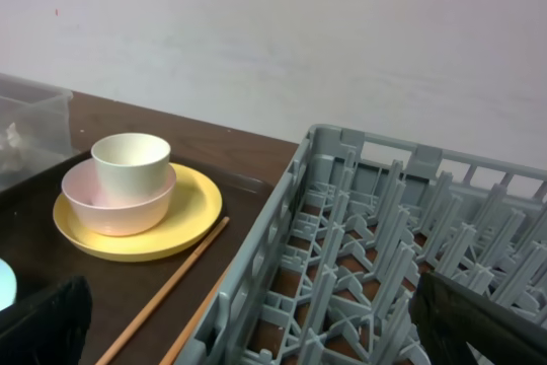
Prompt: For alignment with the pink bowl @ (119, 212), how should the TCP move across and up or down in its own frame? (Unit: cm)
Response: In the gripper frame, pointing the fingers straight at the pink bowl @ (119, 212) calls for a shift of 12.5 centimeters to the left and 8.9 centimeters down.

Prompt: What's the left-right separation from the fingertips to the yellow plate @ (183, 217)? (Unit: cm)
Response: To be in line with the yellow plate @ (183, 217), the fingertips should slide 7.5 centimeters to the left.

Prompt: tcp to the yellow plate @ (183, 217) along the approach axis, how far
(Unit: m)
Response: The fingertips would draw level with the yellow plate @ (183, 217) after a forward move of 0.261 meters.

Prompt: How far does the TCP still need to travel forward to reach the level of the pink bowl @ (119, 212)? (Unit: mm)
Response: The pink bowl @ (119, 212) lies ahead of the gripper tips, along the gripper axis, by 205 millimeters.

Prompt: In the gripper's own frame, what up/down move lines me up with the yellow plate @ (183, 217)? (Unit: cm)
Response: The up/down move of the end effector in its own frame that lines it up with the yellow plate @ (183, 217) is 12.8 centimeters down.

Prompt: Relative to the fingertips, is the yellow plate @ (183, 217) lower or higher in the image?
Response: In the image, the yellow plate @ (183, 217) appears higher than the fingertips.

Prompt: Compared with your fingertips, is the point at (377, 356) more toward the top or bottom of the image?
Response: The point at (377, 356) is nearer the bottom of the image than the fingertips.

